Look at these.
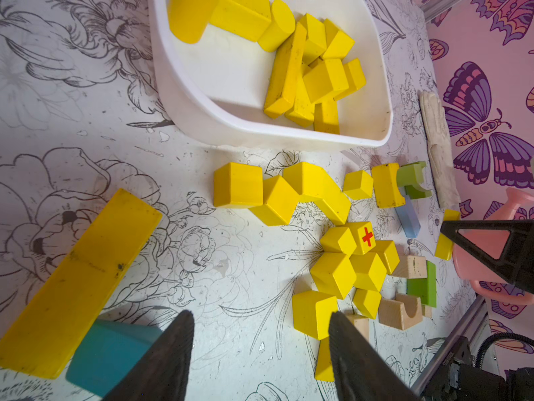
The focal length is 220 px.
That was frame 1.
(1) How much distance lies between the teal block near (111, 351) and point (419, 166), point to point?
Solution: 17.1 inches
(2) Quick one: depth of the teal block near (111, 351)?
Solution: 4.8 inches
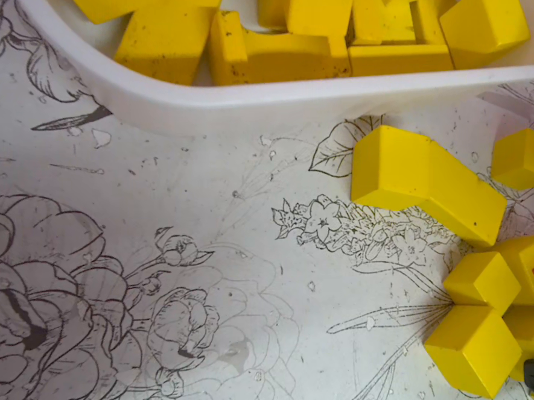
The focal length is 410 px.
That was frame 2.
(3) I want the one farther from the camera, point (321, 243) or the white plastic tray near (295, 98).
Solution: point (321, 243)
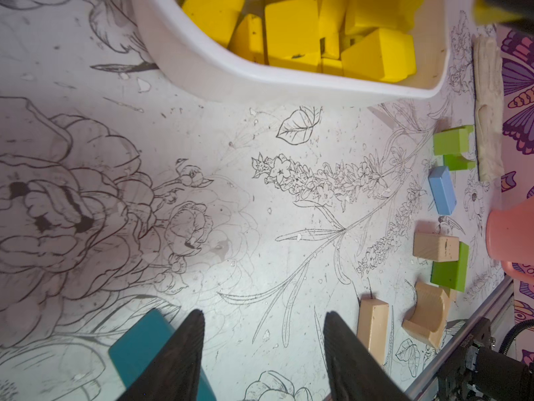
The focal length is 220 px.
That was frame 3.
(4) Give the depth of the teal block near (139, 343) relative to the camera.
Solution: 4.8 inches
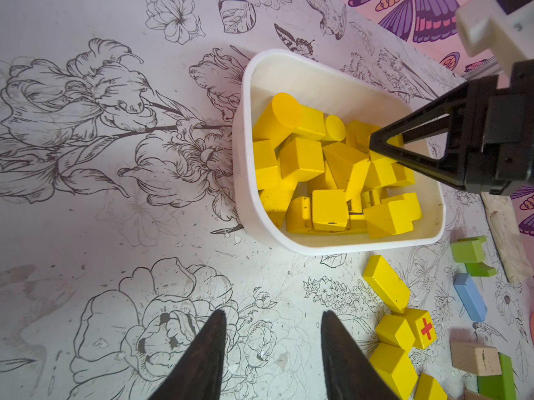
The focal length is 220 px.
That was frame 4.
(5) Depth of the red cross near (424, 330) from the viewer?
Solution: 9.5 inches
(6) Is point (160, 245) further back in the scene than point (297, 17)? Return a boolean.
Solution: false
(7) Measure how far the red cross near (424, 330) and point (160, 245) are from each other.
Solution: 11.0 inches
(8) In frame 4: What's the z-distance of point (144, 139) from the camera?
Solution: 7.4 inches
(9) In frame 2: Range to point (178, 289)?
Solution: 7.1 inches
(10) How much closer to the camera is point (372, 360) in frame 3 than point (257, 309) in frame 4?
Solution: 5.0 inches
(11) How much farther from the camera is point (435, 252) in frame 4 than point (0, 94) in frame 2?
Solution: 6.3 inches
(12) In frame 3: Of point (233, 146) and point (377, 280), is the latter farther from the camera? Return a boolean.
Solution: true
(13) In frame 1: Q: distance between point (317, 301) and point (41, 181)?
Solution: 8.3 inches
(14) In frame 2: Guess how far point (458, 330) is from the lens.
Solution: 7.6 inches
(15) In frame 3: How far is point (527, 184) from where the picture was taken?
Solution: 20.4 inches
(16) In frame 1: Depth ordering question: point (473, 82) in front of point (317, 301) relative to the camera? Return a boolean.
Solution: false
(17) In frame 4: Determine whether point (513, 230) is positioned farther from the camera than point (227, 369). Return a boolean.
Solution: true
